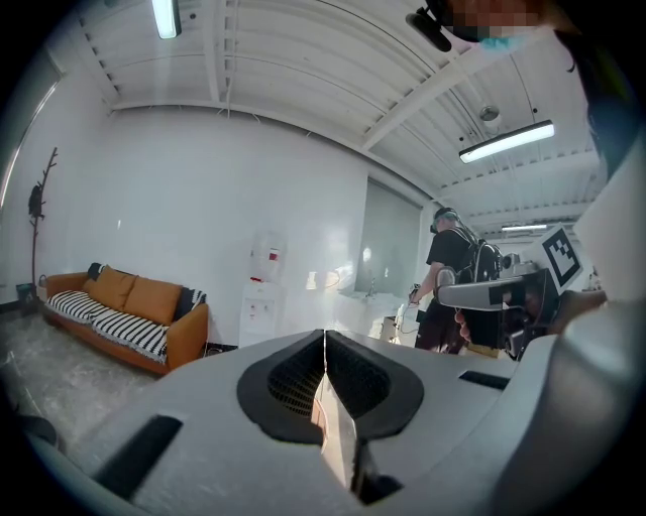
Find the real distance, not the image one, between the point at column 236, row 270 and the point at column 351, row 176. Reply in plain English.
It comes to 1.83 metres.
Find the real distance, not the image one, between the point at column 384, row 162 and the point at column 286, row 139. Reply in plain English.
It comes to 1.41 metres.
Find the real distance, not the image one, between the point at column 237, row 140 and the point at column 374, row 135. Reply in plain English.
It comes to 1.61 metres.
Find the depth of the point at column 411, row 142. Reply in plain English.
I'd estimate 1.59 metres.
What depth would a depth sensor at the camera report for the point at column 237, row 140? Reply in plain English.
Its depth is about 1.36 metres.
